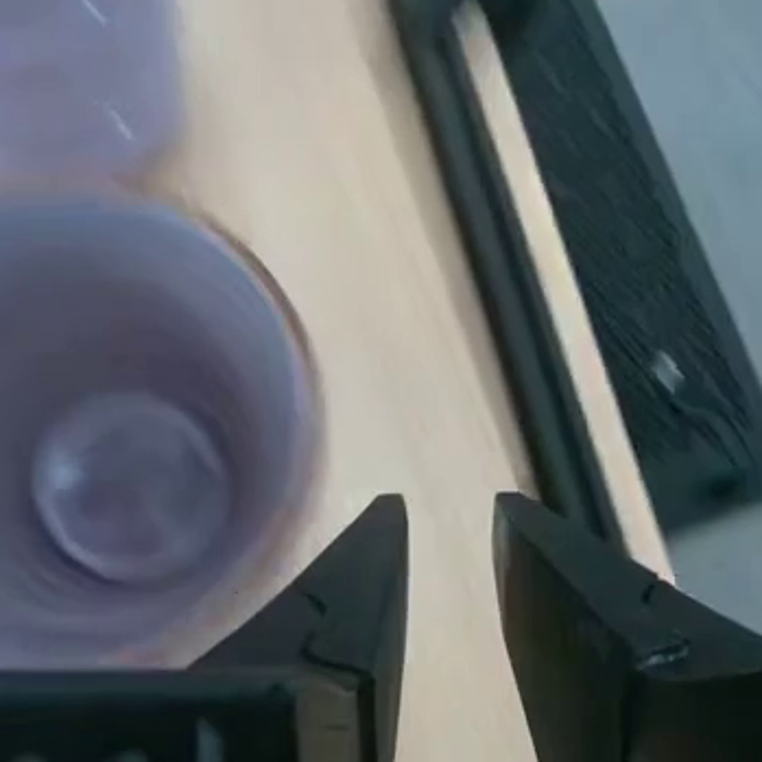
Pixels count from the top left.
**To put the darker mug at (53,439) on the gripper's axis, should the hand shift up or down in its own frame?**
down

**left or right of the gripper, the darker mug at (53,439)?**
left

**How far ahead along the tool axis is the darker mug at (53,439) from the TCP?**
9.1 centimetres

